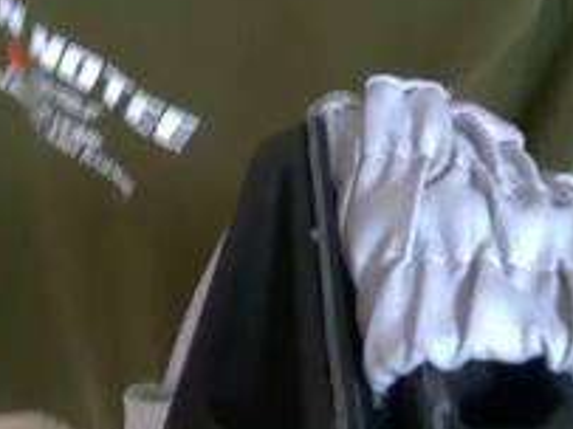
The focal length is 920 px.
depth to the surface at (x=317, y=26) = 28.8 centimetres
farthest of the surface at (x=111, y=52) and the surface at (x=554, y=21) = the surface at (x=111, y=52)
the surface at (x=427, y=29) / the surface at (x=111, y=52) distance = 14.3 centimetres
